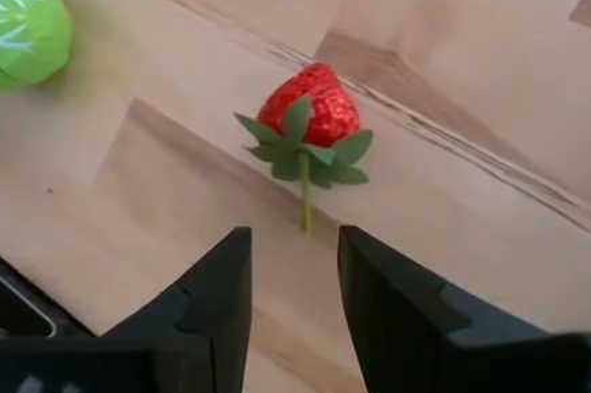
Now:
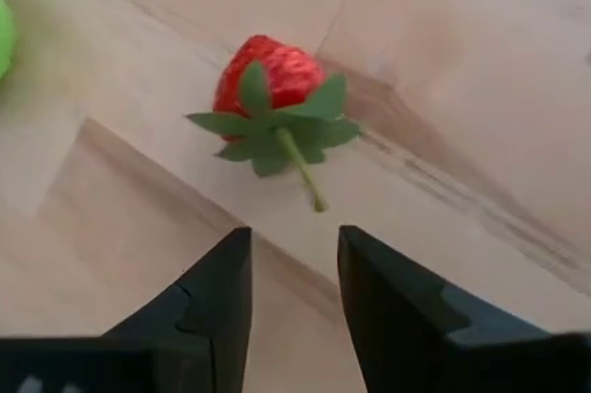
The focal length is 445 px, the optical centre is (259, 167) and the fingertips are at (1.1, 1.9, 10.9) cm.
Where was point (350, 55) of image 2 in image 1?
[359, 28]
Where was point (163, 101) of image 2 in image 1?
[200, 80]
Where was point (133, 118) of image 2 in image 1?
[173, 96]
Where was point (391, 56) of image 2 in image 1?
[396, 26]
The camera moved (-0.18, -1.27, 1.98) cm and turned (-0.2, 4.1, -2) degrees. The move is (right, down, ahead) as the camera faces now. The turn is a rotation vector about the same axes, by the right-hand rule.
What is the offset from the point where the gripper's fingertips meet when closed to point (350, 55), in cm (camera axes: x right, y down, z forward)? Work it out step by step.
In image 1: (359, 28)
Lens distortion: small
Corrected for the turn = (359, 28) rotated by (0.2, -4.1, 2) degrees = (331, 31)
Shift in y = 31 − 55 = -24 px
Pixels from centre = 31 − 167 = -136 px
Depth = (focal length × move down − pixels from centre × move ahead) / shift = (445 × (-1.27) − (-136) × 1.98) / (-24) = (-565.15 − (-269.28)) / (-24) = -295.87 / (-24) = 12.3 cm
Right of the camera = (x − centre x) × depth / focal length = (350 − 259) × 12.3 / 445 = 2.5 cm
Down from the camera = (y − centre y) × depth / focal length = (55 − 167) × 12.3 / 445 = -3.1 cm
Offset = (right, down, depth) − fingertips = (2.5, -3.1, 12.3) − (1.1, 1.9, 10.9) = (1.4, -5.0, 1.4) cm
Between the fingers? no
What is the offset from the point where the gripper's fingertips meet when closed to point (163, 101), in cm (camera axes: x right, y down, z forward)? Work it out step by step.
In image 1: (200, 80)
Lens distortion: small
Corrected for the turn = (200, 80) rotated by (0.2, -4.1, 2) degrees = (170, 75)
Shift in y = 75 − 101 = -26 px
Pixels from centre = 75 − 167 = -92 px
Depth = (focal length × move down − pixels from centre × move ahead) / shift = (445 × (-1.27) − (-92) × 1.98) / (-26) = (-565.15 − (-182.16)) / (-26) = -382.99 / (-26) = 14.7 cm
Right of the camera = (x − centre x) × depth / focal length = (163 − 259) × 14.7 / 445 = -3.2 cm
Down from the camera = (y − centre y) × depth / focal length = (101 − 167) × 14.7 / 445 = -2.2 cm
Offset = (right, down, depth) − fingertips = (-3.2, -2.2, 14.7) − (1.1, 1.9, 10.9) = (-4.3, -4.1, 3.8) cm
Between the fingers? no
